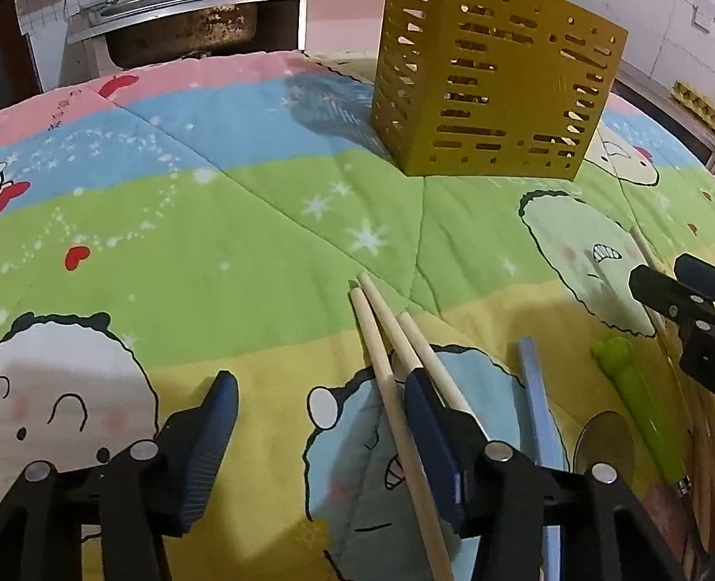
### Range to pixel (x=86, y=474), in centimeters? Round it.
I'd estimate 6 cm.

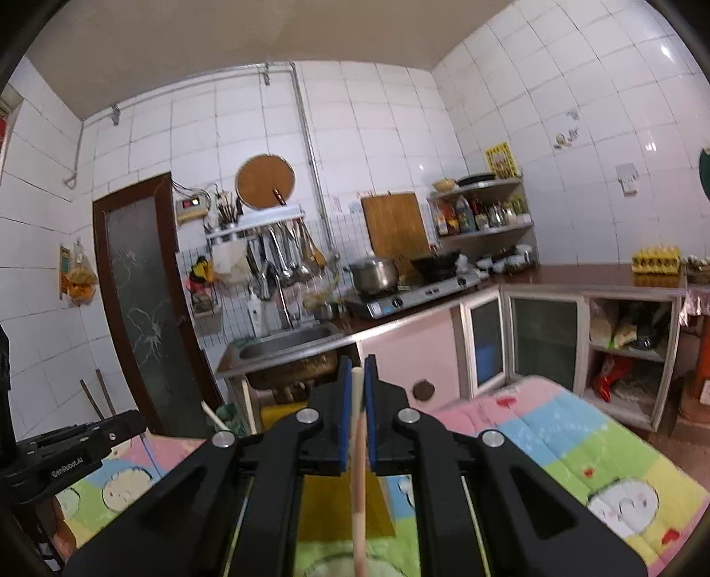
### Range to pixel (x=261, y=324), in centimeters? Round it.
I'd estimate 148 cm.

